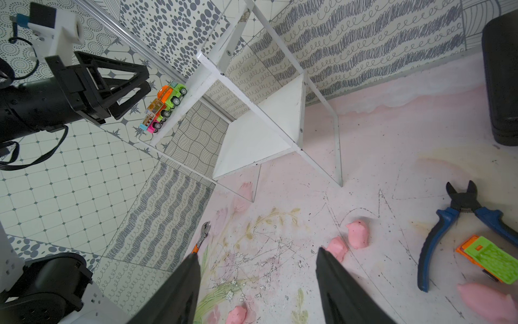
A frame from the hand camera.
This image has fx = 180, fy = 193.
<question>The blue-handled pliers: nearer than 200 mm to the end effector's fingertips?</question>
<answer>No</answer>
